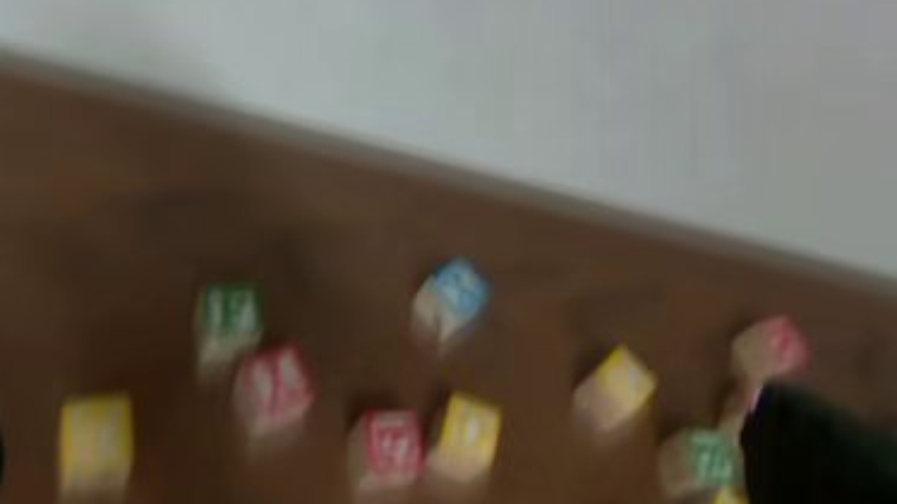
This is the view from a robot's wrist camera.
**Suppose the wooden cube at (612, 397) was accidentally set down in the block at (468, 426)'s spot. To return it, should it go right or left in this view?**
Right

**If the gripper sweeps from the far left of the camera view to the far right, does it pass the block at (468, 426) after or before passing its current position?**
After

**Which side edge of the image, right or left, would the wooden cube at (612, 397) reach if pushed sideways along the longest route out?**
Left

